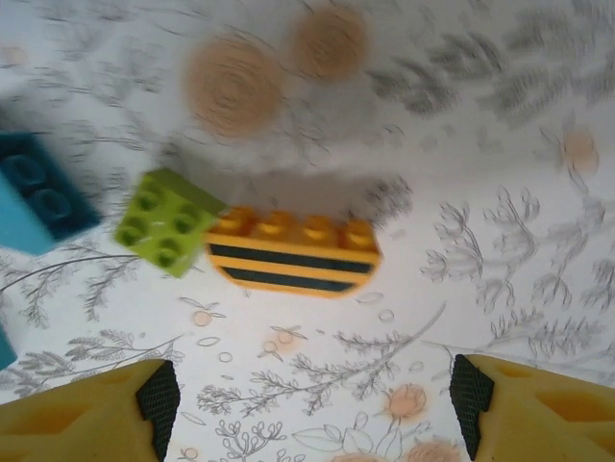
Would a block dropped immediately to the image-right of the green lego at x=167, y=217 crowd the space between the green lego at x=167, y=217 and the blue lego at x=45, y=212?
No.
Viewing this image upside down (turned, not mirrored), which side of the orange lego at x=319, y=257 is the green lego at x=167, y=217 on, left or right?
Right.
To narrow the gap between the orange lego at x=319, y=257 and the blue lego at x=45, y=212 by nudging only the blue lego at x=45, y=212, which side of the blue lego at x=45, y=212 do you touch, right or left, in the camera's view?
Left.
